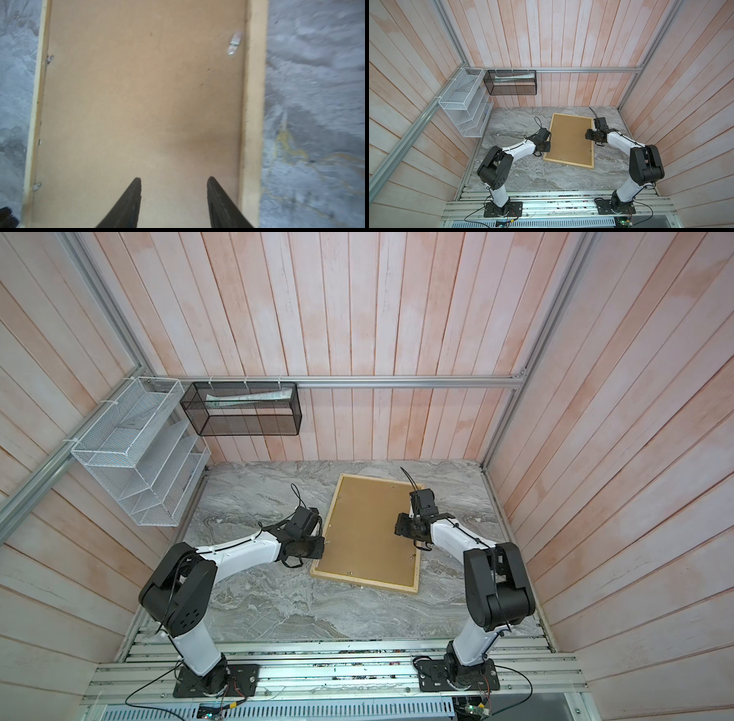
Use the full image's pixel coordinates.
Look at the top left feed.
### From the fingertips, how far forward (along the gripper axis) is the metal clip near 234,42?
around 9.1 centimetres

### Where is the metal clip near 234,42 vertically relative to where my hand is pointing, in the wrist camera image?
8.8 centimetres up

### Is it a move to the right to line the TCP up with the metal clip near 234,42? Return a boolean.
true

